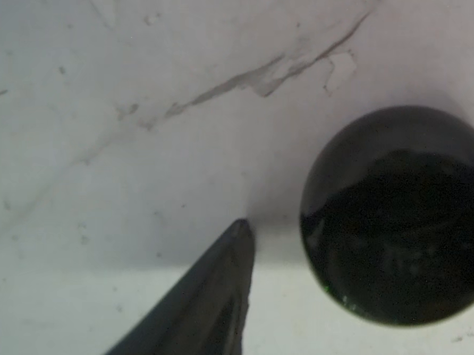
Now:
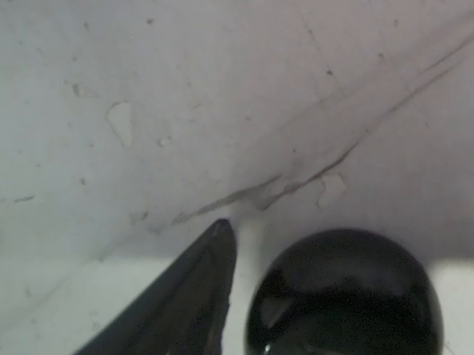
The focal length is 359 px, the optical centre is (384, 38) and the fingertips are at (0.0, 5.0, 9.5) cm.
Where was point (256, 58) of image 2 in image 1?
out of view
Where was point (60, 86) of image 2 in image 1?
out of view
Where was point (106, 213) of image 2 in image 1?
[90, 107]
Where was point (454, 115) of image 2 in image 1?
out of view
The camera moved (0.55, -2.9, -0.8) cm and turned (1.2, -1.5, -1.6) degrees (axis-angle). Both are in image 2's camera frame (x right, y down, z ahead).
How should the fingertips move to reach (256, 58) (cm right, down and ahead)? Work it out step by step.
Match in image 1: out of view, so can't triangulate
Depth by eye ≈ 8.8 cm
Right of the camera = (x - centre x) × depth / focal length = (256 - 384) × 8.8 / 359 = -3.1 cm
Down from the camera = (y - centre y) × depth / focal length = (58 - 38) × 8.8 / 359 = 0.5 cm
Offset = (right, down, depth) - fingertips = (-3.1, 0.5, 8.8) - (0.0, 5.0, 9.5) = (-3.1, -4.5, -0.7) cm
Would closing now pinch that exact spot? no
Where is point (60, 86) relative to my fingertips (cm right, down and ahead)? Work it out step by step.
Match in image 1: out of view, so can't triangulate
Depth by eye ≈ 9.0 cm
Right of the camera = (x - centre x) × depth / focal length = (60 - 384) × 9.0 / 359 = -8.1 cm
Down from the camera = (y - centre y) × depth / focal length = (86 - 38) × 9.0 / 359 = 1.2 cm
Offset = (right, down, depth) - fingertips = (-8.1, 1.2, 9.0) - (0.0, 5.0, 9.5) = (-8.1, -3.8, -0.5) cm
Would closing now pinch that exact spot? no
